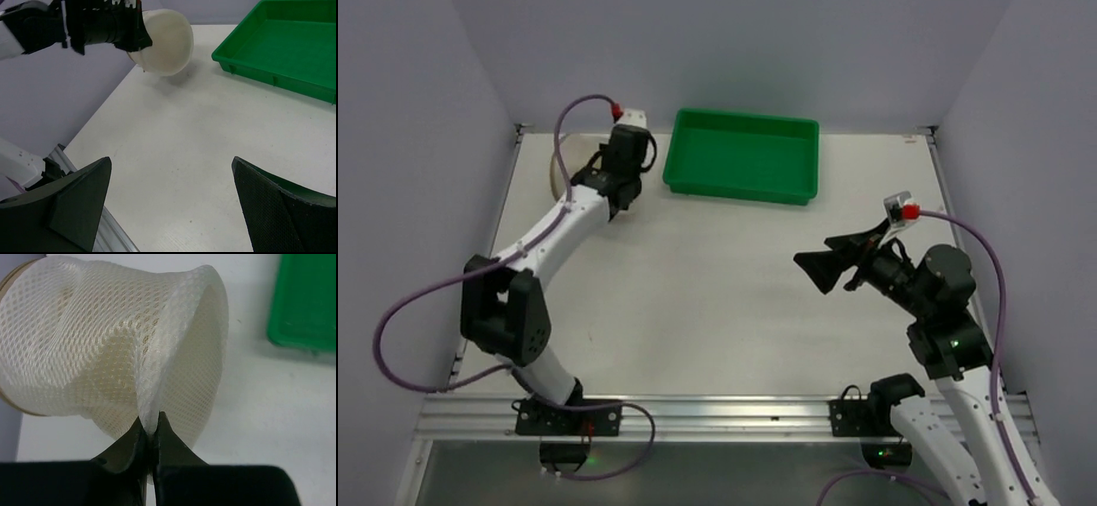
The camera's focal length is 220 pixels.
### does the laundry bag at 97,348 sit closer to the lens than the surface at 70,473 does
Nope.

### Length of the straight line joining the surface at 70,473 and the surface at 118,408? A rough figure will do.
About 5 inches.

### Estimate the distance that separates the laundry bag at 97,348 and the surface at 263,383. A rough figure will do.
About 10 inches.

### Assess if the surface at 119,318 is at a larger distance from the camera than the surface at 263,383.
Nope.

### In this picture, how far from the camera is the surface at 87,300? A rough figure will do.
About 5 inches.

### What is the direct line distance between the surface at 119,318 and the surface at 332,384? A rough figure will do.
About 11 inches.

